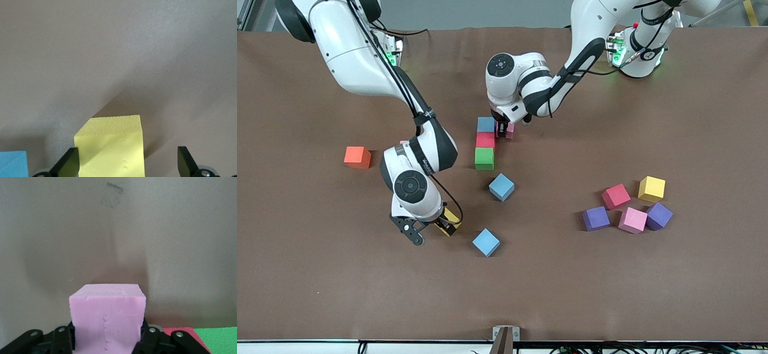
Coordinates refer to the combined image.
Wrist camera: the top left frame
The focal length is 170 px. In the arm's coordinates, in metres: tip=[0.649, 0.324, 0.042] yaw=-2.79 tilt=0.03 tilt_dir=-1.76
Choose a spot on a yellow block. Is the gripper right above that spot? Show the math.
Yellow block: at (111, 156)
Where the gripper would land: (128, 149)
Offset right in the picture ≈ -0.014 m
Offset up in the picture ≈ 0.002 m
Picture right, in the arm's axes = (cos(yaw), sin(yaw)) = (cos(-2.79), sin(-2.79)) = (-0.939, -0.344)
Picture up, in the arm's axes = (-sin(yaw), cos(yaw)) = (0.344, -0.939)
Move = offset right * picture right + offset up * picture up = -0.014 * (-0.939, -0.344) + 0.002 * (0.344, -0.939) = (0.014, 0.003) m
Goal = tip + move = (0.649, 0.324) + (0.014, 0.003) = (0.663, 0.327) m
Length of the move = sqrt(0.014^2 + 0.003^2) = 0.014 m
Lined up (within 0.02 m)? 0.014 < 0.02, so yes
